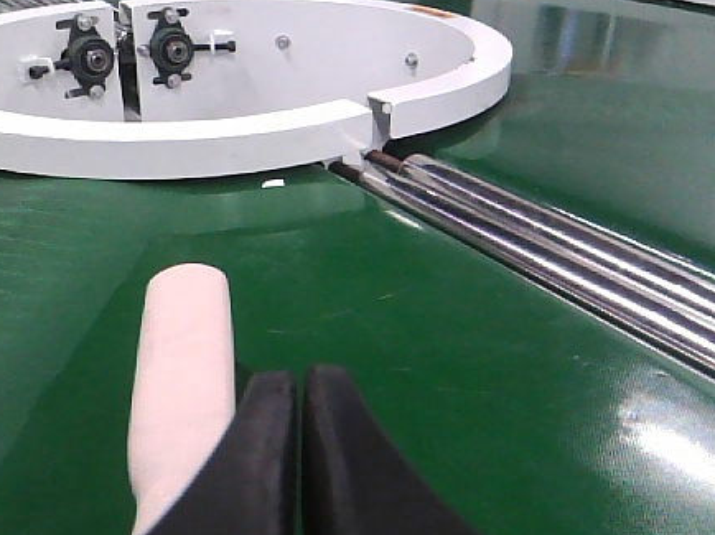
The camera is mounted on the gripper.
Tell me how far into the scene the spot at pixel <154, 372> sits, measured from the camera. 0.314 m
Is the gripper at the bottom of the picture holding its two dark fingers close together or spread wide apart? The two dark fingers are held close together.
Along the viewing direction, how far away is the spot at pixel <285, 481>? 0.094 m
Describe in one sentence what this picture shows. A pale, rounded, elongated object lies on a green surface near dark gripper fingers, with shiny metal rods to the right and a curved white structure with black fittings behind.
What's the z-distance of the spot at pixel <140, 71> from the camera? 1.080 m
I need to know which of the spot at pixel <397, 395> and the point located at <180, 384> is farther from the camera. The spot at pixel <397, 395>
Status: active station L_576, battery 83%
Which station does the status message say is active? Station L_576
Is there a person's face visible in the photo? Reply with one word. No
